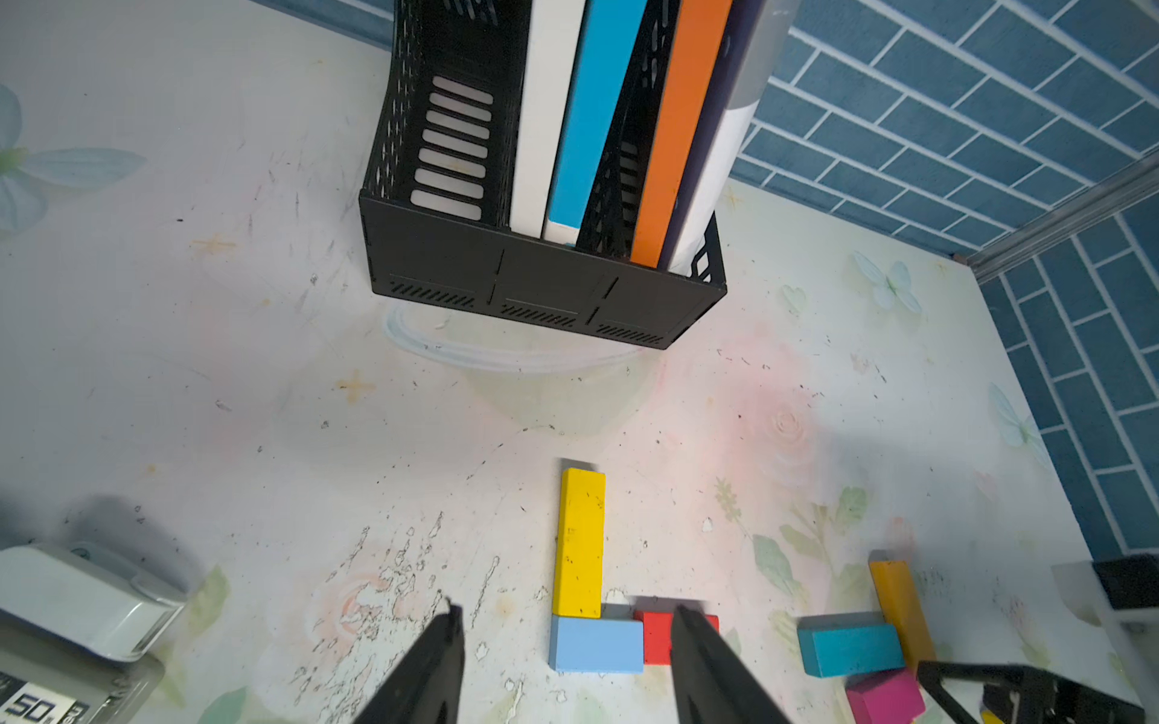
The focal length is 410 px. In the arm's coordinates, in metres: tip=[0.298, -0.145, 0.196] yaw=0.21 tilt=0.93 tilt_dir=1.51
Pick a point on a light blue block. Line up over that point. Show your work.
Light blue block: pixel (595, 645)
Where the gripper would land: (467, 583)
Gap right in the image ≈ 0.081 m
Gap up in the image ≈ -0.034 m
Image right, in the arm's axes = (cos(yaw), sin(yaw)) = (cos(0.21), sin(0.21)) = (0.978, 0.208)
Image up, in the arm's axes = (-sin(yaw), cos(yaw)) = (-0.208, 0.978)
Move = gap right · image right + gap up · image up = 0.081 · (0.978, 0.208) + (-0.034) · (-0.208, 0.978) = (0.086, -0.016) m
Target = tip + move = (0.298, -0.145) + (0.086, -0.016) = (0.384, -0.161) m
Distance to move = √(0.086² + (-0.016)²) = 0.087 m
Lined up before moving (within 0.02 m)? 0.087 ≥ 0.02, so no
